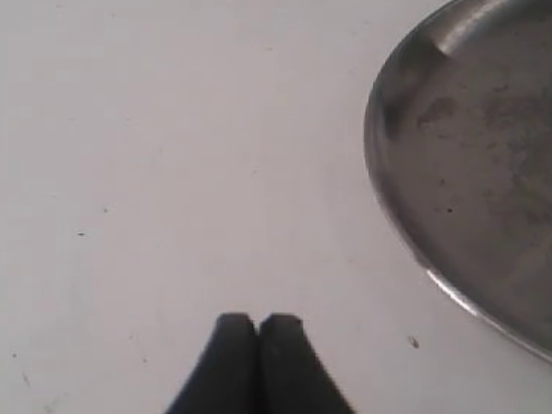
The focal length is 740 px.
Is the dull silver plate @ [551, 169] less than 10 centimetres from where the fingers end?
No
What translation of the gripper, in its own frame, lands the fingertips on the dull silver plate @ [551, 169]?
Right by 12.3 centimetres, down by 3.6 centimetres and forward by 18.9 centimetres
